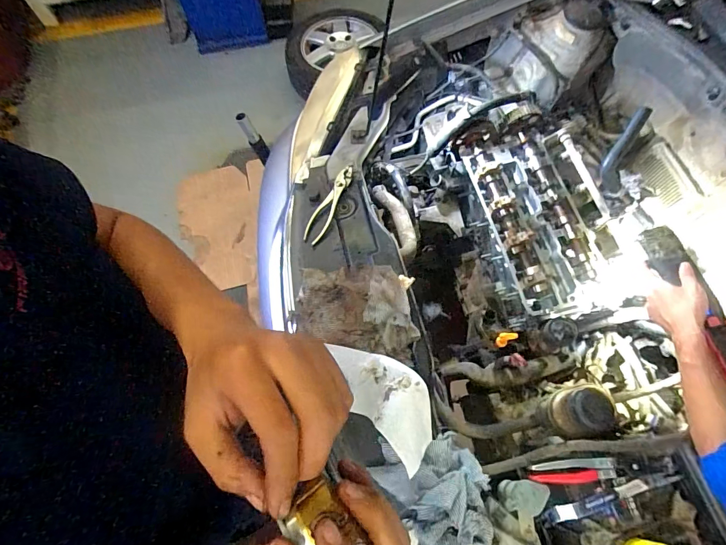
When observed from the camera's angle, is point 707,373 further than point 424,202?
No

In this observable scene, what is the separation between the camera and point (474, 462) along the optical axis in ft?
2.28

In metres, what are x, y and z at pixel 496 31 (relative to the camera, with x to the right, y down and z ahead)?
(0.364, -0.656, 1.060)

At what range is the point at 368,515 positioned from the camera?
22.2 centimetres

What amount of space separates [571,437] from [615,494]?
0.10 metres

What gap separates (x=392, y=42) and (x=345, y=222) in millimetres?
526

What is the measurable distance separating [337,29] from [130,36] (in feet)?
3.99

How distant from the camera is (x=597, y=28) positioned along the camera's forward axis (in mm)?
992

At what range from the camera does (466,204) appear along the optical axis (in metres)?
1.06

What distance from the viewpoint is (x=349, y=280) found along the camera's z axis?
804mm

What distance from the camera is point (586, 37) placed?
95.5 centimetres

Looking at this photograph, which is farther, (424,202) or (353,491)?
(424,202)

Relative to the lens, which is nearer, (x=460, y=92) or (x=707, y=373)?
(x=707, y=373)

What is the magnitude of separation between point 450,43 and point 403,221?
539 mm

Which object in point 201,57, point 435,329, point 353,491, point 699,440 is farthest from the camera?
point 201,57

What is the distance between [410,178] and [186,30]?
1950mm

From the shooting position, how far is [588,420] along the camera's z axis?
660 millimetres

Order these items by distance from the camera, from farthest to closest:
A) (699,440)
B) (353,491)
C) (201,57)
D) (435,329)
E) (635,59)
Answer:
(201,57) > (435,329) > (635,59) > (699,440) > (353,491)

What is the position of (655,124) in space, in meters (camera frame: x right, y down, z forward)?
(0.748, -0.378, 0.995)

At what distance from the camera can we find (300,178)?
93.5cm

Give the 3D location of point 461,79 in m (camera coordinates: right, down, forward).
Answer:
(0.262, -0.517, 1.042)

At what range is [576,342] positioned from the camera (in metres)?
0.89

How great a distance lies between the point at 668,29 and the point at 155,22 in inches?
95.38
